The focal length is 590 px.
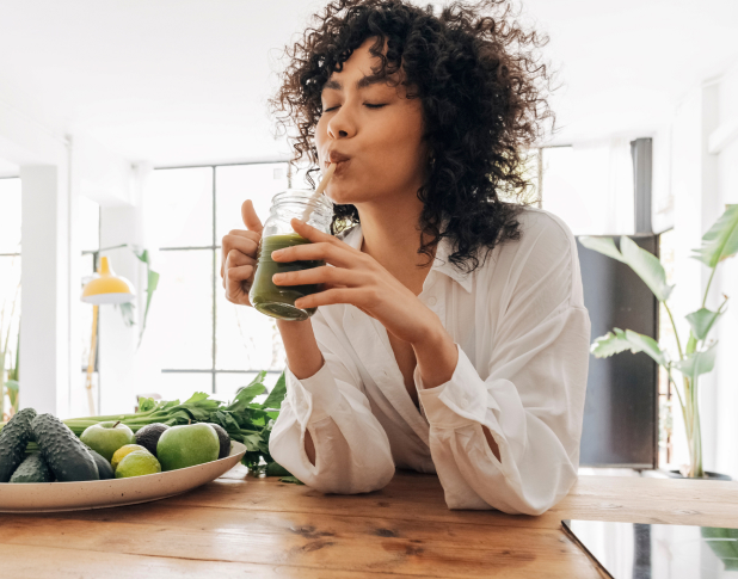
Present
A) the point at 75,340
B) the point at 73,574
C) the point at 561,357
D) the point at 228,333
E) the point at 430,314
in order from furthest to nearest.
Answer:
1. the point at 228,333
2. the point at 75,340
3. the point at 561,357
4. the point at 430,314
5. the point at 73,574

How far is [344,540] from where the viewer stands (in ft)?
2.53

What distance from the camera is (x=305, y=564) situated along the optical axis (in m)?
0.69

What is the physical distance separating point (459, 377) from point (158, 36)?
14.3 ft

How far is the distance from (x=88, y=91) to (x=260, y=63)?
1707mm

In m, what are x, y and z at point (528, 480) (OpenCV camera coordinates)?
(0.24, 0.29, 0.90)

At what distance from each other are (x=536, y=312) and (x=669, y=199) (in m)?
5.58

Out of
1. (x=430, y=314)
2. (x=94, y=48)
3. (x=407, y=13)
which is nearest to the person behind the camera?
(x=430, y=314)

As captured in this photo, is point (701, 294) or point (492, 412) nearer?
point (492, 412)

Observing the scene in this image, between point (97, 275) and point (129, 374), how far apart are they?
107 inches

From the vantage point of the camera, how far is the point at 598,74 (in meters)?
4.94

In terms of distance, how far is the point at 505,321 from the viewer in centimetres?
106

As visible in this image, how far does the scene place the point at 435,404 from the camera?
87 cm

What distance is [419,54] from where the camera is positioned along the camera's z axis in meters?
1.19

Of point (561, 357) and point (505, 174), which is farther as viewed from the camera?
point (505, 174)

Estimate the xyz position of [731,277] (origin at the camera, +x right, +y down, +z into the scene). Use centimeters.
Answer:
(278, -9, 450)

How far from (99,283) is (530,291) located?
460 centimetres

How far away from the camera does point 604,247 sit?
14.7ft

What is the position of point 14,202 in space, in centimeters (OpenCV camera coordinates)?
(-449, -111, 751)

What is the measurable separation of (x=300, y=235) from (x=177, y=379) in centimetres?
766

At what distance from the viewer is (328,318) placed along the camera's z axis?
1243 millimetres

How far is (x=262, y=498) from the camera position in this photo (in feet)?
3.21

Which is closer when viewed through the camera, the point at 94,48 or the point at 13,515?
the point at 13,515
